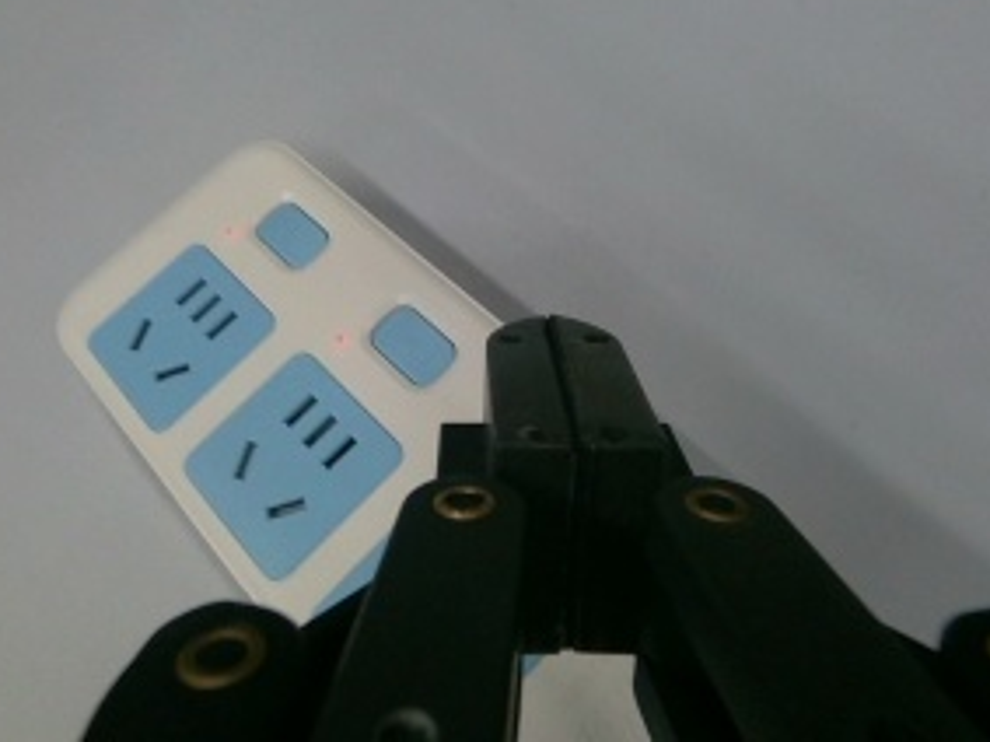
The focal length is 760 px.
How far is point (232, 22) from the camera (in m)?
0.25
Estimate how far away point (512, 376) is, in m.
0.08
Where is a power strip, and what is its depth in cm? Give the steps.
Location: (271, 334)
Edges: (165, 483), (420, 259)
Size in the image = √((420 − 165)² + (483 − 259)²) = 339 px
Real size ≈ 6.8 cm
Distance from the camera = focal length × real size ÷ size in the image = 760 × 6.8 ÷ 339 = 15.2 cm
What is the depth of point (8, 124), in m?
0.25
